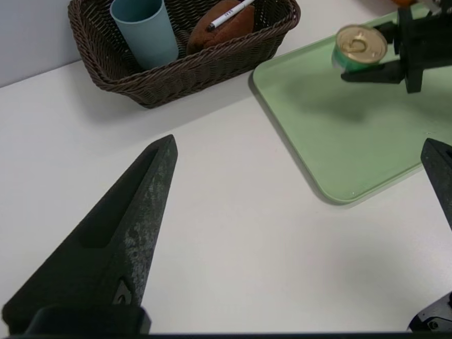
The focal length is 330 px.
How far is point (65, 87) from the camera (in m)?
0.537
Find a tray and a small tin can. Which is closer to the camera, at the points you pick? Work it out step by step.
Tray: pixel (357, 126), depth ~ 48.6 cm
Small tin can: pixel (360, 47), depth ~ 40.6 cm
Compare the depths: 40.6 < 48.6
Answer: small tin can
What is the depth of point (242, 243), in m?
0.411
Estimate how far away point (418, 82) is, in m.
0.401
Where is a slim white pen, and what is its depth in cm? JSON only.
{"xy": [219, 21], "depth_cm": 46.6}
